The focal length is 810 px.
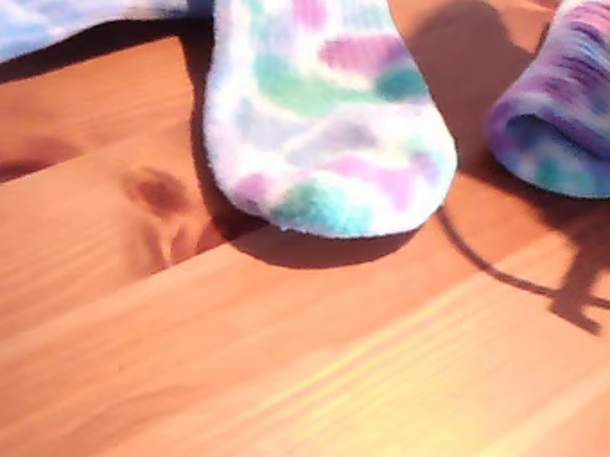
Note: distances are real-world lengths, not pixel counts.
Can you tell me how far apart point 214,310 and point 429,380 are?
65mm

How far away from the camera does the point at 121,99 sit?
0.28 metres

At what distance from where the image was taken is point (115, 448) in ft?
0.69

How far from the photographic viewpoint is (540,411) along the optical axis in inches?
8.94

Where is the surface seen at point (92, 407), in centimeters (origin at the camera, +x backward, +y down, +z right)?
(-21.5, 4.6, -5.4)

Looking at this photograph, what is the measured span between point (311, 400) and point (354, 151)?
77mm

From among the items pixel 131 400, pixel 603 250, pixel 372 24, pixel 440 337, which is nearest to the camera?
pixel 131 400

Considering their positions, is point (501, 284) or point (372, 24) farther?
point (372, 24)

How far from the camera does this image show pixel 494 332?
24.2cm

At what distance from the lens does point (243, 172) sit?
9.76 inches

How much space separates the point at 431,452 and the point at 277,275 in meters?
0.07

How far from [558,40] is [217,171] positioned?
14.1cm

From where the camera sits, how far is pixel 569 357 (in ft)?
0.79

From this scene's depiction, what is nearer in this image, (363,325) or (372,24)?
(363,325)

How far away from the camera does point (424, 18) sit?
32.2 centimetres

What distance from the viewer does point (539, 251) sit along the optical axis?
0.26 meters

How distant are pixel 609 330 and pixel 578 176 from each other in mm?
57

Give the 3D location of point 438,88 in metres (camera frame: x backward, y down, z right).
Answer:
(-0.300, -0.051, 0.049)

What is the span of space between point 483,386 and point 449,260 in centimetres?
4.4

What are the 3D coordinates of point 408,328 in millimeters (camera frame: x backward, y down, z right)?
(-239, 30, 30)

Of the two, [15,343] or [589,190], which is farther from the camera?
[589,190]

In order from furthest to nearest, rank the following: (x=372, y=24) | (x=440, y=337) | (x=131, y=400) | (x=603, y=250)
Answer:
(x=372, y=24)
(x=603, y=250)
(x=440, y=337)
(x=131, y=400)

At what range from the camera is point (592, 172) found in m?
0.27
